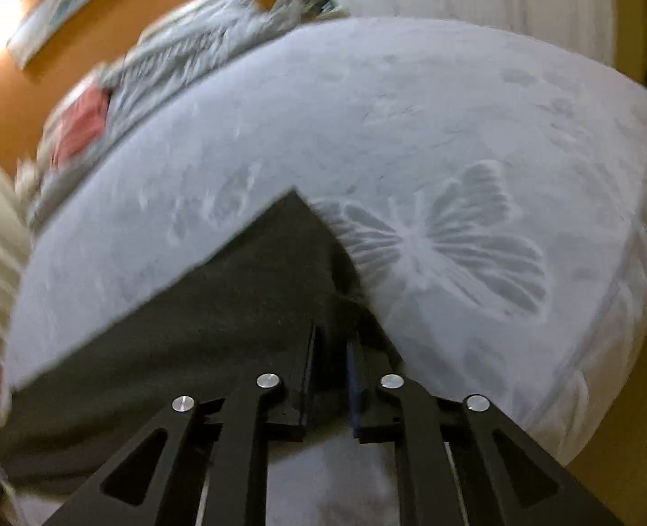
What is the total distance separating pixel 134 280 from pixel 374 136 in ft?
0.87

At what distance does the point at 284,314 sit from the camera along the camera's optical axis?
15.2 cm

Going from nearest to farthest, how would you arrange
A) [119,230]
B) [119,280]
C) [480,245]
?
[480,245] → [119,280] → [119,230]

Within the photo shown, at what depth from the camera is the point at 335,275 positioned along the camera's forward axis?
152mm

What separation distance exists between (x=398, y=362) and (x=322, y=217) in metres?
0.11

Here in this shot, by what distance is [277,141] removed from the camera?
0.27m

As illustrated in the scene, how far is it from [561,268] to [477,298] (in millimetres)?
54

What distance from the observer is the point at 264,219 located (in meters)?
0.20

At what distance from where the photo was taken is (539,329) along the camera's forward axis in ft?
0.33

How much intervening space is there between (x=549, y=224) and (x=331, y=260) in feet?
0.44

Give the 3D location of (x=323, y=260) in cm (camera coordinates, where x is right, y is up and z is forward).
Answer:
(0.0, 0.2, 16.0)

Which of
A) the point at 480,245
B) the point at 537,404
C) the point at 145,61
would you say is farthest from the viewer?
the point at 145,61

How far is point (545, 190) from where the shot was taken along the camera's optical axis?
0.14 meters

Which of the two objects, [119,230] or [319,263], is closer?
[319,263]

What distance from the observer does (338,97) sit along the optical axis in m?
0.29

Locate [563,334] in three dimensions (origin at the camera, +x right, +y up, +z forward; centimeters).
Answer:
(11.3, -3.5, 9.3)

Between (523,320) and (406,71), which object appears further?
(406,71)

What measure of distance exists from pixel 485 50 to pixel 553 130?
9.53 inches

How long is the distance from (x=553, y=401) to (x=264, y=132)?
0.34m

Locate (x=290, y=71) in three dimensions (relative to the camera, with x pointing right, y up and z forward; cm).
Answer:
(-6.4, 35.2, 42.7)

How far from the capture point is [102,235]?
341 millimetres

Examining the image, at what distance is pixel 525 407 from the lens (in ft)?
0.28
